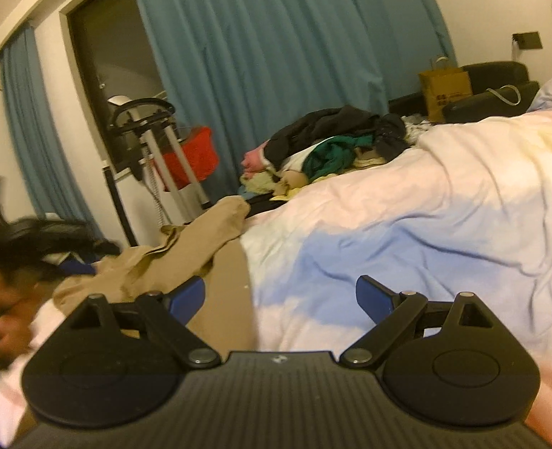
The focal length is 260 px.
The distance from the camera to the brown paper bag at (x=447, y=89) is 95.2 cm.
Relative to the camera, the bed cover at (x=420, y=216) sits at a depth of 28.8 cm.
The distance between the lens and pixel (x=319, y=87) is 121.5 cm.
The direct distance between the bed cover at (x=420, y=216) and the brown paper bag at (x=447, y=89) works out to 112.2 cm.
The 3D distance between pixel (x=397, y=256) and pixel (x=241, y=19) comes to 136.9 cm.
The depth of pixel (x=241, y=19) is 104.6 cm.
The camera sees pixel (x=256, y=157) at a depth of 114.1 cm.
